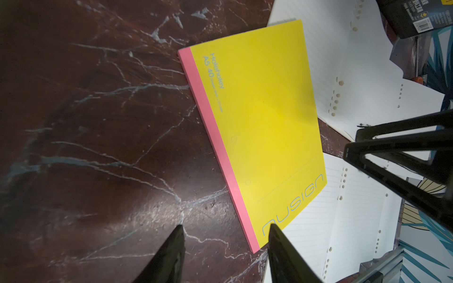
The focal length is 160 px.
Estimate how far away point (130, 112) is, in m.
0.12
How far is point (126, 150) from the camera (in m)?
0.12
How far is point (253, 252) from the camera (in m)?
0.18
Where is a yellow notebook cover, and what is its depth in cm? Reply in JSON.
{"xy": [247, 71], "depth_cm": 15.7}
